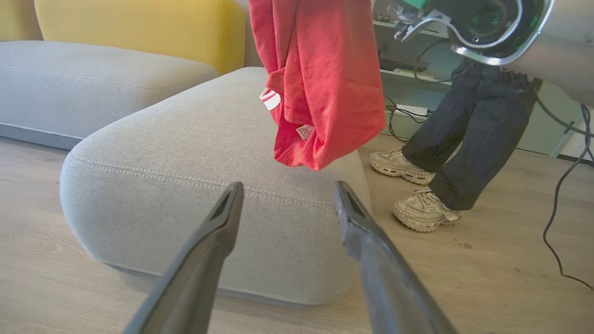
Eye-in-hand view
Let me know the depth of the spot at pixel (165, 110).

0.486 m

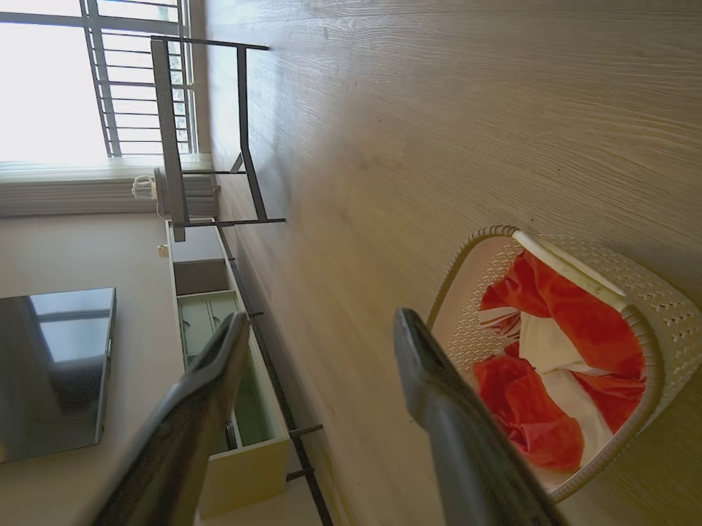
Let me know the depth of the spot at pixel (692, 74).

0.353 m

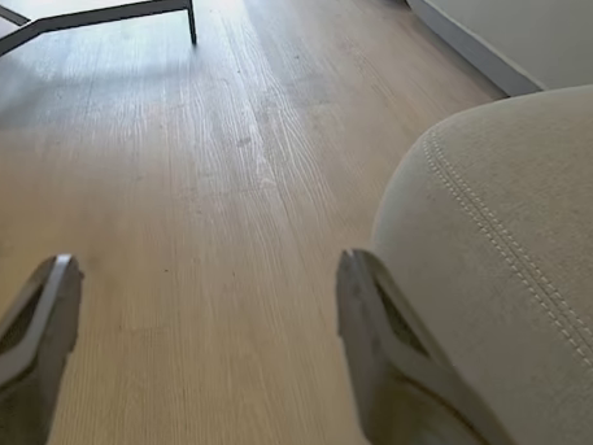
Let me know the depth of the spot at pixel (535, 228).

0.384 m

